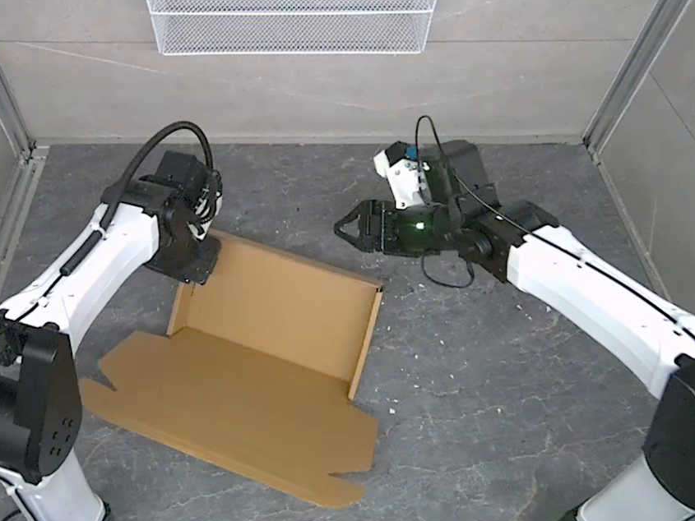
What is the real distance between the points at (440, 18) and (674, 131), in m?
0.45
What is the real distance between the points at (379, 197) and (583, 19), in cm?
47.9
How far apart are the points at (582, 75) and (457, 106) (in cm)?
23.9
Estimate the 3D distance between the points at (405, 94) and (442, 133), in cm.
14.2
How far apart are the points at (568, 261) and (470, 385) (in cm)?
41.9
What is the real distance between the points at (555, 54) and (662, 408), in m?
0.81
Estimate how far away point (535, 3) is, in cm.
103.8
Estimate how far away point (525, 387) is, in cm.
90.8
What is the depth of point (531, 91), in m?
1.19
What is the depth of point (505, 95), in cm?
119.5
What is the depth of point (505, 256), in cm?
59.9
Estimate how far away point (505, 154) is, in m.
1.23
